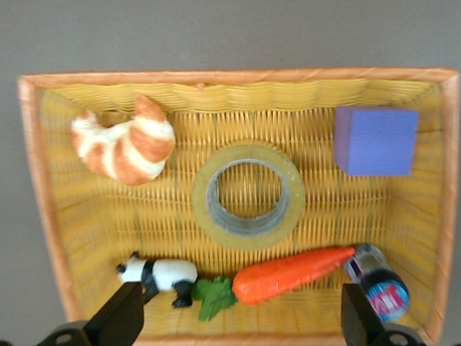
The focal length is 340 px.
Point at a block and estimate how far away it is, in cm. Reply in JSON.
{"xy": [374, 137], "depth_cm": 30.7}
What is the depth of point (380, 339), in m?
0.105
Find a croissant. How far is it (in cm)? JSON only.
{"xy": [130, 152], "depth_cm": 32.5}
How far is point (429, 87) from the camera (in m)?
0.317
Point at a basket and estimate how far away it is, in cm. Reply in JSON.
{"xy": [98, 219], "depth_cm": 37.9}
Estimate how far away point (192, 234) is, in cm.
39.7
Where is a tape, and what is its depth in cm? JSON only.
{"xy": [240, 233], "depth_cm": 35.2}
